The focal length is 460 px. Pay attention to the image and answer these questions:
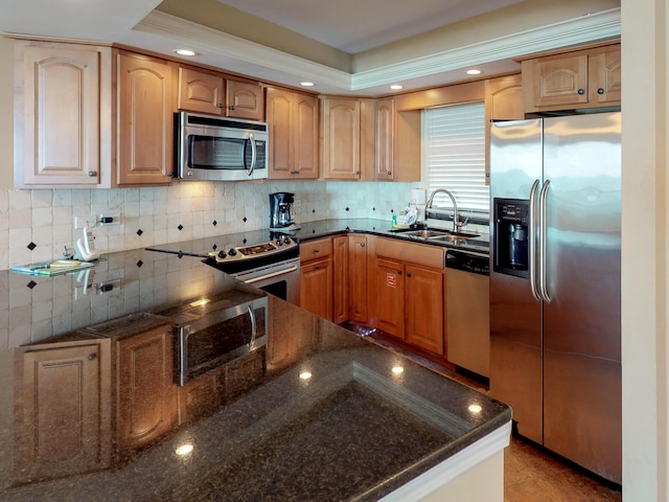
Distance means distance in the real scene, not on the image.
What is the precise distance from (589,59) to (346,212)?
2.71 metres

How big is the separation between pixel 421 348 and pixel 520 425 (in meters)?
1.19

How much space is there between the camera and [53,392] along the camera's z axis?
1.00m

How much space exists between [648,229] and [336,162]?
10.8 feet

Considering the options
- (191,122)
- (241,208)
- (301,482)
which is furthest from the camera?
(241,208)

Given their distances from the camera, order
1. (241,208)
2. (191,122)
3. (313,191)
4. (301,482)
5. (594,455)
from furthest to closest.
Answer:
(313,191)
(241,208)
(191,122)
(594,455)
(301,482)

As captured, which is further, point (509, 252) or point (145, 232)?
point (145, 232)

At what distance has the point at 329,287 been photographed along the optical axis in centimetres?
403

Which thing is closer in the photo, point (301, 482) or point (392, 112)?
point (301, 482)

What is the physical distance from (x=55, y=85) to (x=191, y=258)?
1183 mm

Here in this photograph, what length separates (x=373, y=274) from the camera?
4.04 meters

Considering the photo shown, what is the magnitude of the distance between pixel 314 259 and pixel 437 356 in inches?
49.0

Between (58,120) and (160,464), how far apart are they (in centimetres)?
239

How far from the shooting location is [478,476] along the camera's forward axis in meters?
0.92

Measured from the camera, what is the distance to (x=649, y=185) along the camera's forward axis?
3.78ft

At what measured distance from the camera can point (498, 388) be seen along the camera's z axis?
2.73 meters

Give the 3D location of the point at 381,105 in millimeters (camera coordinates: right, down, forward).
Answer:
(431, -1352, 4281)

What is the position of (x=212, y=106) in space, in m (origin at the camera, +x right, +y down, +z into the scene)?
(-0.85, -1.01, 3.21)

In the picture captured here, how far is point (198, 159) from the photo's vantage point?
3.08 metres

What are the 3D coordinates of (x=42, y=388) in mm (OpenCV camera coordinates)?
(-648, 305, 1023)

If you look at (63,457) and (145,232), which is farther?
(145,232)

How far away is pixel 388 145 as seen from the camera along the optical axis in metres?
4.25

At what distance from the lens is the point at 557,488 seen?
221 centimetres
